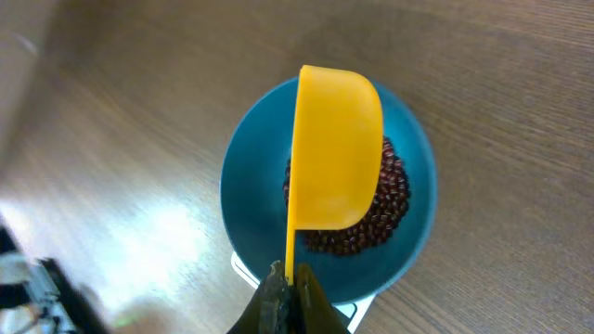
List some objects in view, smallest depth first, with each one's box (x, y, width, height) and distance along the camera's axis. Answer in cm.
brown beans: [283, 136, 127, 120], 25.0 cm
white kitchen scale: [231, 252, 145, 81], 27.5 cm
blue bowl: [220, 78, 217, 226], 27.8 cm

